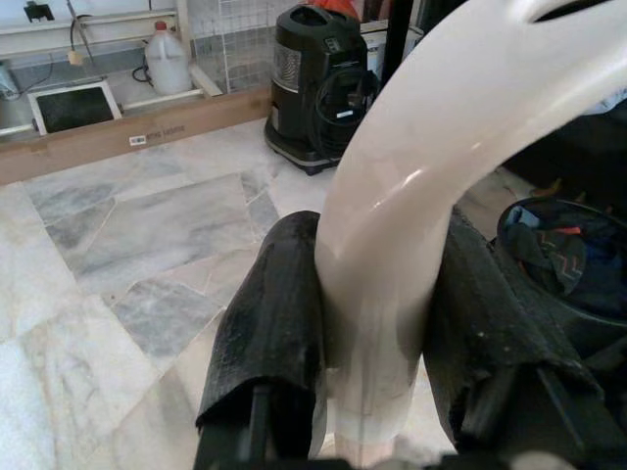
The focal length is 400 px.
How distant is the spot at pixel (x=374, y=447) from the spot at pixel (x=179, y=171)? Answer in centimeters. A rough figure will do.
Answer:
126cm.
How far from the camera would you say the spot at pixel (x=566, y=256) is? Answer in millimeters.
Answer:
711mm.
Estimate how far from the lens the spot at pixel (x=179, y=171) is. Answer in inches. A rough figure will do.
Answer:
50in.
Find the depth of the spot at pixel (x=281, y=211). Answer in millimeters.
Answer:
1153mm.
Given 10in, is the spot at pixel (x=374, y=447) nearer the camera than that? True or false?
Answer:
True.
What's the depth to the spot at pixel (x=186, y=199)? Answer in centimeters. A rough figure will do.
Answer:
117cm.
